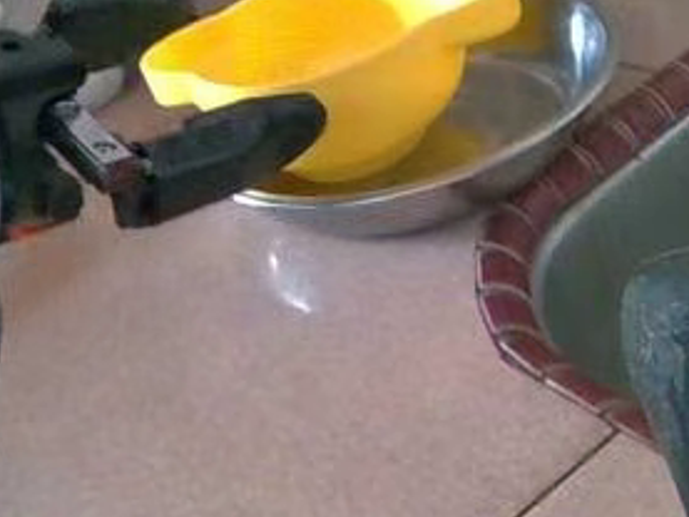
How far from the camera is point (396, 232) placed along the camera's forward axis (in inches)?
13.60

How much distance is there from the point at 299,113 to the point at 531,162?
0.08 m

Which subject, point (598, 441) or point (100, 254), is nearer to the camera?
point (598, 441)

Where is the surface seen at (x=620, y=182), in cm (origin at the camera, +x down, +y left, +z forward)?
(-2.7, -9.6, 36.1)

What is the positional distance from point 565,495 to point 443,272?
0.10 meters

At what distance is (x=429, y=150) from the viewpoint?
0.37 m

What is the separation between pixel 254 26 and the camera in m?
0.40

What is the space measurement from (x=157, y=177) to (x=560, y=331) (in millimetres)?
147

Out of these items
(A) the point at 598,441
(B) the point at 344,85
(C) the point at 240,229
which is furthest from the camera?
(C) the point at 240,229

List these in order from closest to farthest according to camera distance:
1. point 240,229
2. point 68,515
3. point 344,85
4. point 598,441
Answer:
point 598,441, point 68,515, point 344,85, point 240,229

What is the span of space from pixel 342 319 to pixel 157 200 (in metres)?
0.08

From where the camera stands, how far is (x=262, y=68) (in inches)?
15.68

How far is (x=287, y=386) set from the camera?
30.3cm

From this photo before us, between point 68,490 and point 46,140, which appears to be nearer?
point 46,140

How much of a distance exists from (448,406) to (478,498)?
3.3 cm

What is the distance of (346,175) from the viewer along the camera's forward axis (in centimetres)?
35.6

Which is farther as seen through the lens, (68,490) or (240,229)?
(240,229)

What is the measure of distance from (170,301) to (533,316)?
129mm

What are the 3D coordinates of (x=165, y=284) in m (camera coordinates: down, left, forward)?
(0.010, 0.067, 0.367)

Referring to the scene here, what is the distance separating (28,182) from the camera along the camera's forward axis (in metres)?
0.27

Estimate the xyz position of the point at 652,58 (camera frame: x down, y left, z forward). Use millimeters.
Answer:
(-77, -117, 392)

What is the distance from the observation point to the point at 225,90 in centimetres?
34.4

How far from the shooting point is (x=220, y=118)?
290 mm
